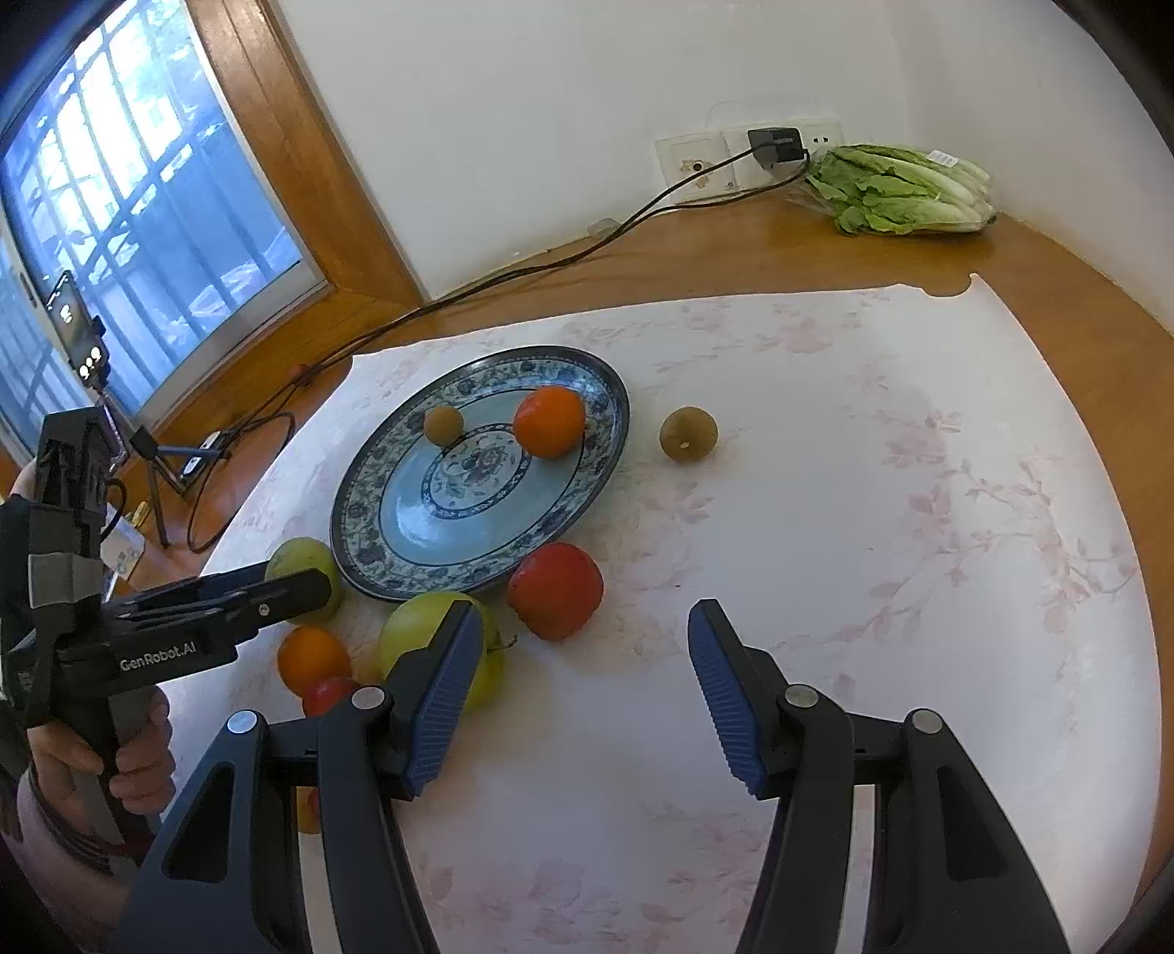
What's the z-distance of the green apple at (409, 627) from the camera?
The green apple at (409, 627) sits about 0.137 m away.
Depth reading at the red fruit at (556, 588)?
About 0.148 m from the camera.
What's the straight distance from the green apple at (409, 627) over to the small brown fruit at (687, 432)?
Best guess: 0.132 m.
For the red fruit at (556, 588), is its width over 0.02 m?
yes
